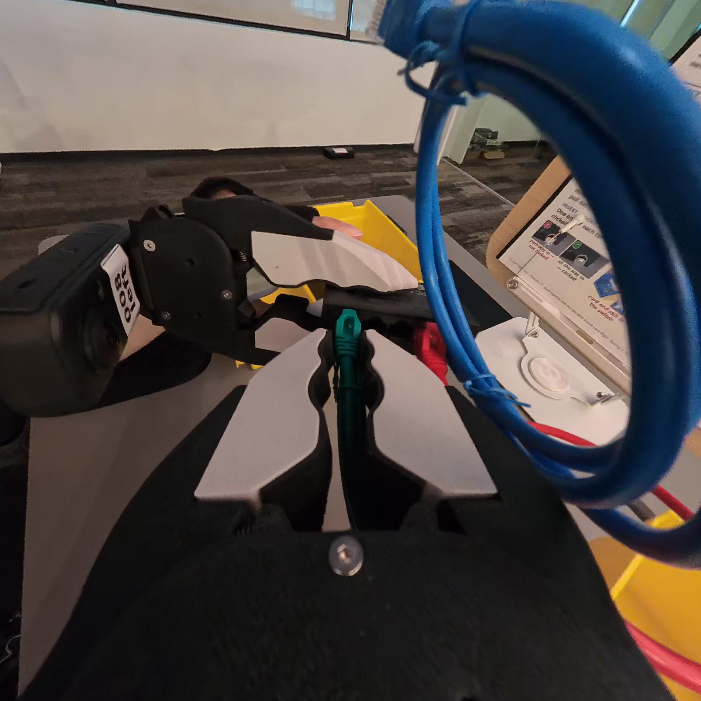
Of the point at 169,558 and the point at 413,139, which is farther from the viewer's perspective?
the point at 413,139

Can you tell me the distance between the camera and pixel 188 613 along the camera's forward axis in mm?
44

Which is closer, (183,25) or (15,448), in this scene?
(15,448)

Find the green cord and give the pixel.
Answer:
(348, 343)

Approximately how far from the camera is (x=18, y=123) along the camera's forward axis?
178.5cm

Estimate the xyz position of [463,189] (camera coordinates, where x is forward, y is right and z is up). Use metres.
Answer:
(2.767, 1.063, 1.517)

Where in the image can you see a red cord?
[428,351]

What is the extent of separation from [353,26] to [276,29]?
0.622 m

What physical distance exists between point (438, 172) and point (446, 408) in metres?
3.477

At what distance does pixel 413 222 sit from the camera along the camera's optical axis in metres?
0.709

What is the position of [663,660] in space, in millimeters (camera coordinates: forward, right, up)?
(100, 106, -105)

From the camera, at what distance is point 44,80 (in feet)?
5.629

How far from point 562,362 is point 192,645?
580mm

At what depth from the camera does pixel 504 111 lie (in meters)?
3.459

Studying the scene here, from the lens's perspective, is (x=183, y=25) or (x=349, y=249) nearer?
(x=349, y=249)

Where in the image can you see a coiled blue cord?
(569,265)

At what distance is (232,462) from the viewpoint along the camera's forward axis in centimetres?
7.0

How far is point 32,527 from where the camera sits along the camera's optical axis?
0.866ft

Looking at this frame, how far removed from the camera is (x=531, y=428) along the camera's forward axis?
0.093 m

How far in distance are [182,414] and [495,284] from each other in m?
0.594
